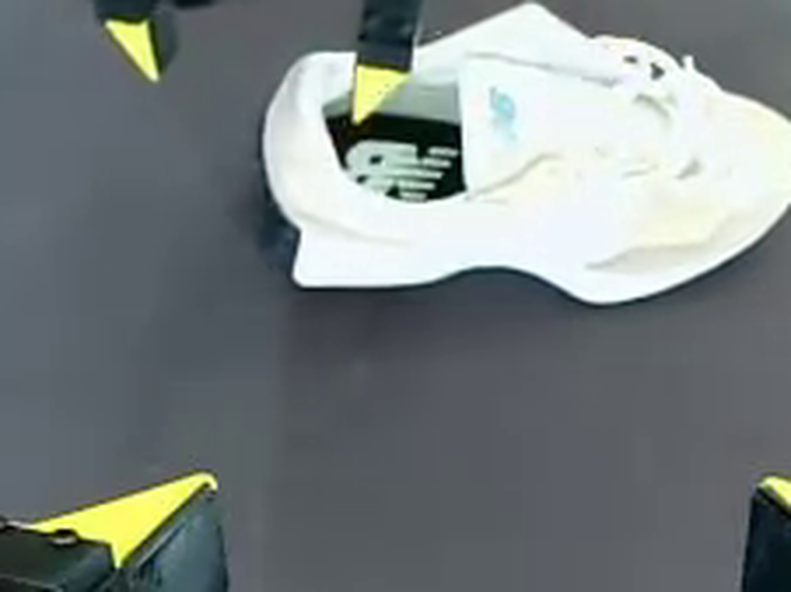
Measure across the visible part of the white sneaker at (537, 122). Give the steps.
Actual size ~ 12.2 cm
Edges: (528, 271), (544, 8)
Apparent size = sqrt((544 - 528)**2 + (271 - 8)**2) = 263 px
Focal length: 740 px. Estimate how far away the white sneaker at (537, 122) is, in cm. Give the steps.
Depth = focal length * actual size / apparent size = 740 * 12.2 / 263 = 34.3 cm
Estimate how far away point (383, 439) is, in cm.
35.0
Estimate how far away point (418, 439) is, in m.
0.353
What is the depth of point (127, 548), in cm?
8.1
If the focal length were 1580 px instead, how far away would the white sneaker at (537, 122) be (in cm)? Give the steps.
Depth = focal length * actual size / apparent size = 1580 * 12.2 / 263 = 73.3 cm
